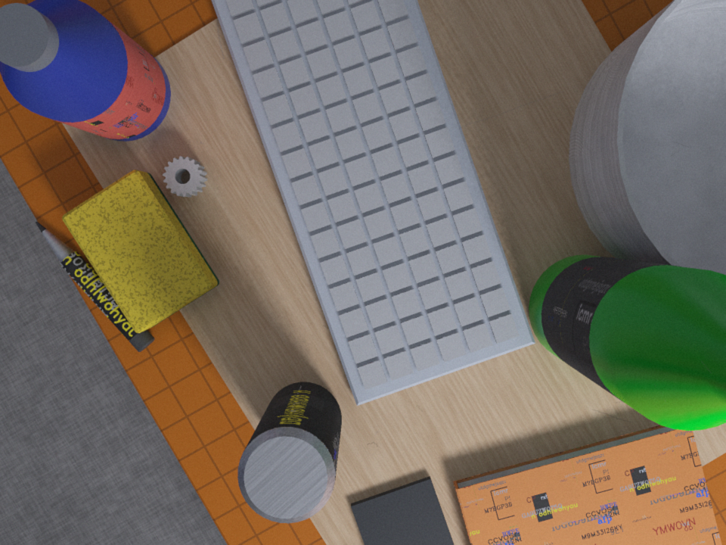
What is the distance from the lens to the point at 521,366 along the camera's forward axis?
1.831 feet

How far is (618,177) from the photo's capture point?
441mm

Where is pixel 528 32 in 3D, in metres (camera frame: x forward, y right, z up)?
(0.545, 0.114, 0.165)

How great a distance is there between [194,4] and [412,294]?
0.818 ft

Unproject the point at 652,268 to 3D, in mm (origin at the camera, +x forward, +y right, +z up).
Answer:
(396, 144, 2)

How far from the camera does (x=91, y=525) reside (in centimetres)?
138.2

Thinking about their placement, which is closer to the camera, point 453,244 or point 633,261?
point 633,261

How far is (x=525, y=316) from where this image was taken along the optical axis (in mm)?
543

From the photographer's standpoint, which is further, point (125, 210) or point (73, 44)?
point (125, 210)

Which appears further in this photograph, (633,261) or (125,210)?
(125,210)

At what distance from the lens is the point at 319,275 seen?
1.774ft

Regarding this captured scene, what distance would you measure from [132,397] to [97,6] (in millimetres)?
938

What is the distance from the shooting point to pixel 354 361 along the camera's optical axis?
54.4 cm

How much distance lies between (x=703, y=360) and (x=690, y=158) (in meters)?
0.27

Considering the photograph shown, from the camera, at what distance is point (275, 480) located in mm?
427

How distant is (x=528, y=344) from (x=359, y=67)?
0.22m

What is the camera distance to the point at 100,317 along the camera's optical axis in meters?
0.56

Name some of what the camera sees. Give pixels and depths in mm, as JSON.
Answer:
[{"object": "gear", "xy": [176, 175], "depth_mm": 538}, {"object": "sponge", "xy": [141, 250], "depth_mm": 521}]
